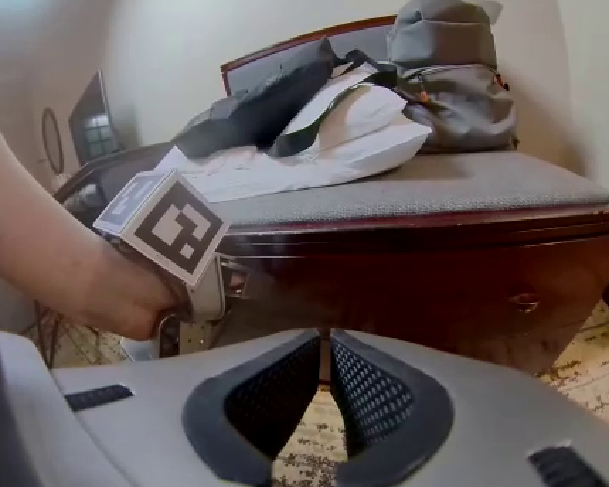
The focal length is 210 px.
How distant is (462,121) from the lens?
312 mm

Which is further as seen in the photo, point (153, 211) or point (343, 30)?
point (343, 30)

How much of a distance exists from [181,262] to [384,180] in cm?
27.0

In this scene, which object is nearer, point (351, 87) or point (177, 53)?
point (351, 87)

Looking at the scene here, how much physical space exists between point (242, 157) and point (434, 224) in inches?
16.42

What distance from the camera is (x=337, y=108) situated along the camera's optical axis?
0.966 feet

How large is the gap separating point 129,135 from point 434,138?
1.579 m

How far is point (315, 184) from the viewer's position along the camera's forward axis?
324 mm

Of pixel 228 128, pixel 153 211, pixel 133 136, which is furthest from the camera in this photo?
pixel 133 136

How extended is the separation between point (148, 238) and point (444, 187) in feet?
1.000

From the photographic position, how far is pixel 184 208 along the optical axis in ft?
0.493

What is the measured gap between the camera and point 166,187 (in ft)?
0.457

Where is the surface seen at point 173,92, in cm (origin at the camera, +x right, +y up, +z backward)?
(-64.6, 69.9, -79.9)

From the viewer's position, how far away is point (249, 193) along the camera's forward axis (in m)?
0.368

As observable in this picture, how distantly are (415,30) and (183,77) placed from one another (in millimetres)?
976

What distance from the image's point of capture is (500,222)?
16.5 cm

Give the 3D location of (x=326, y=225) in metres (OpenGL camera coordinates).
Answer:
(0.025, 0.020, -0.242)

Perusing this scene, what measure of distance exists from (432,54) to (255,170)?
427 mm

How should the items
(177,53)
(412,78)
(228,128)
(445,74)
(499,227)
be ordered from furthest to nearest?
(177,53) → (228,128) → (412,78) → (445,74) → (499,227)

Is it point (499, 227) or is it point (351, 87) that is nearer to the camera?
point (499, 227)

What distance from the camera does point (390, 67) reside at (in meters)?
0.305

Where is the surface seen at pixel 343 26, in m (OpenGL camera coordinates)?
(0.111, 0.688, -0.474)

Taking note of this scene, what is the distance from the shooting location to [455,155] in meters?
0.345
